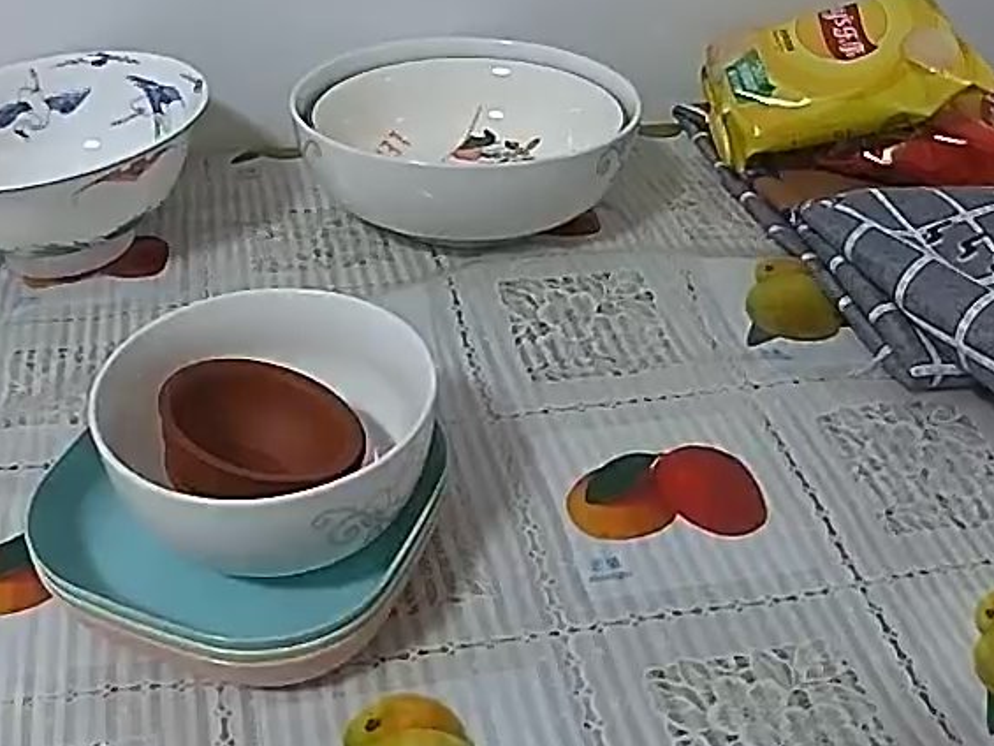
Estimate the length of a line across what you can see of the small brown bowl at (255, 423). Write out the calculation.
Physical size ~ 7.3 cm
Edge pixels: (160, 429), (365, 429)
Size in the image = 365 - 160 = 205 px
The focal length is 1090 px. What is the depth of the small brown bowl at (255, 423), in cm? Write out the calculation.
Distance = focal length * physical size / size in the image = 1090 * 7.3 / 205 = 38.8 cm
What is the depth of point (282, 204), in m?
0.62
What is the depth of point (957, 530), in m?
0.42
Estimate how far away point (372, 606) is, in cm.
35.0
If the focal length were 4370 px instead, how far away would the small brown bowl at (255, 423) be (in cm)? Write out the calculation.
Distance = focal length * physical size / size in the image = 4370 * 7.3 / 205 = 155.6 cm
